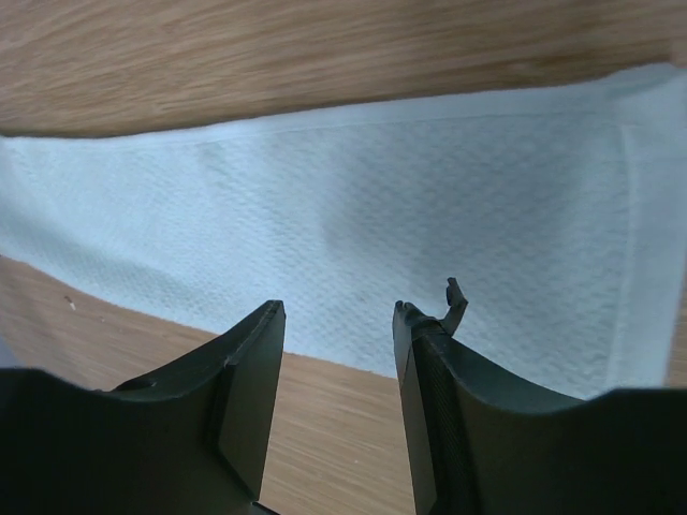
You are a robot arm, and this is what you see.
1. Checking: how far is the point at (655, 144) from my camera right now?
Approximately 10.5 centimeters.
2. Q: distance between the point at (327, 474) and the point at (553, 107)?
It comes to 28.3 centimeters.
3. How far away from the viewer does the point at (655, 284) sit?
That's 12.3 centimeters.
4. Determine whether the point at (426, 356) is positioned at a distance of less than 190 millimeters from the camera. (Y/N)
Y
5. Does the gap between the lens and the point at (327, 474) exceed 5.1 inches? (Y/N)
Y
